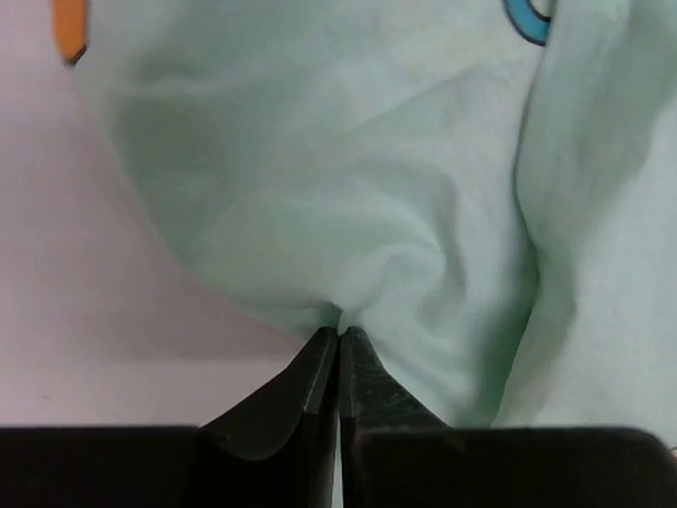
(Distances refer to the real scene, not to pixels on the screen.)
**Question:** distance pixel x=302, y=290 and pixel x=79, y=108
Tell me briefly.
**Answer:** As the crow flies, pixel x=302, y=290 to pixel x=79, y=108 is 7 cm.

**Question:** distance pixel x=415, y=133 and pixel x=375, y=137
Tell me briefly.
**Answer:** As the crow flies, pixel x=415, y=133 to pixel x=375, y=137 is 1 cm.

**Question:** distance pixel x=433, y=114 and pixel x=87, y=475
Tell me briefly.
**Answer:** As the crow flies, pixel x=433, y=114 to pixel x=87, y=475 is 11 cm.

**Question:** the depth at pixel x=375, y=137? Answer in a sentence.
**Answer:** In this image, the depth of pixel x=375, y=137 is roughly 13 cm.

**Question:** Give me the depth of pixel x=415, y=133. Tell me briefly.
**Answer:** The distance from the camera to pixel x=415, y=133 is 13 cm.

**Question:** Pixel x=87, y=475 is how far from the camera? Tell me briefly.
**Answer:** The camera sees pixel x=87, y=475 at a depth of 3 cm.

